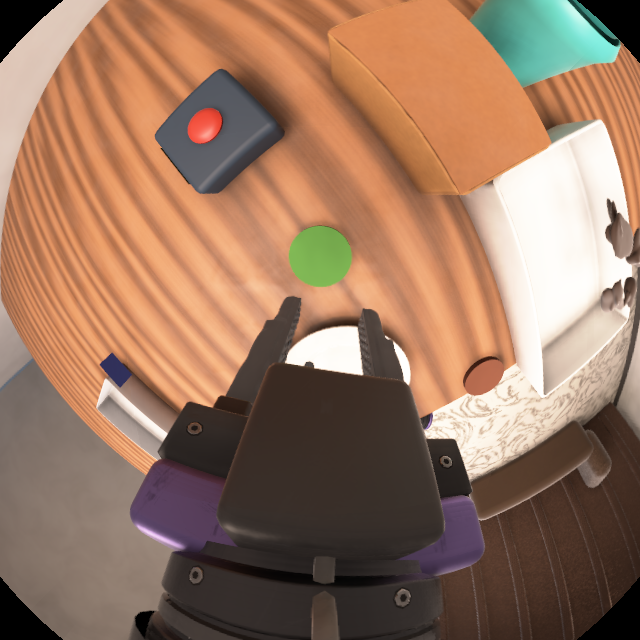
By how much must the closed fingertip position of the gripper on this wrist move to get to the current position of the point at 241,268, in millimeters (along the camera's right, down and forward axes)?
(-96, -54, 99)

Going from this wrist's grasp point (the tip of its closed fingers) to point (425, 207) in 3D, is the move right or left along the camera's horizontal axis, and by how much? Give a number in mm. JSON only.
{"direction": "right", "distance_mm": 102}

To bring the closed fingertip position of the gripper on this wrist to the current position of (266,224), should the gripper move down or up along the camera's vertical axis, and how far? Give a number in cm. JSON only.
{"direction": "up", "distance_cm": 9.6}

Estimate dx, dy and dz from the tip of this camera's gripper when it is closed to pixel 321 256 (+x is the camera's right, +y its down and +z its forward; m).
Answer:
(-0.005, -0.061, 0.082)

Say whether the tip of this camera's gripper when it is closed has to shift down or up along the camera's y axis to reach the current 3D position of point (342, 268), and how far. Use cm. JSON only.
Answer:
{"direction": "up", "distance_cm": 5.0}

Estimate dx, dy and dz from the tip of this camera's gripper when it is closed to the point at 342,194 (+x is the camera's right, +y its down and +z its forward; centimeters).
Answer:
(1.5, -12.1, 5.6)

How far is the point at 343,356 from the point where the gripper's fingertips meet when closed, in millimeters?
148

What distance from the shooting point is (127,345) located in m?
0.341

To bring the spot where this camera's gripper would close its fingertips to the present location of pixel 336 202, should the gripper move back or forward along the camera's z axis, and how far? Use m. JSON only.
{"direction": "forward", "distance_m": 0.060}

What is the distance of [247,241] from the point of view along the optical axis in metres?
0.253

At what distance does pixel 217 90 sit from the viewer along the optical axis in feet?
0.461

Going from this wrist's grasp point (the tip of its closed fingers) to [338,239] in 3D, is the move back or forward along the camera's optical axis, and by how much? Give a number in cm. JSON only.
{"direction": "forward", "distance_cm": 7.2}

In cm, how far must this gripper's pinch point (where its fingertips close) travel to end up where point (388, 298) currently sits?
12.7

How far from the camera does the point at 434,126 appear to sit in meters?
0.116

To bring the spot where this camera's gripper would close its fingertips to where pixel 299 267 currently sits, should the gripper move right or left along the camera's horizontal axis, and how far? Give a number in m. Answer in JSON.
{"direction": "left", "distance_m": 0.029}

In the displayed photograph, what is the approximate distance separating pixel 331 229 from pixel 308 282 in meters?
0.062

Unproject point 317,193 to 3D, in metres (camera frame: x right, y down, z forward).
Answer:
(-0.002, -0.127, 0.226)

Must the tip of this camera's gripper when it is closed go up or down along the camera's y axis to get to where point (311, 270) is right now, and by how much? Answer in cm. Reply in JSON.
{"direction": "up", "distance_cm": 4.8}

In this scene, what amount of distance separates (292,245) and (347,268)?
2.45 inches

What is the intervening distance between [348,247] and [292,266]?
6.2 centimetres
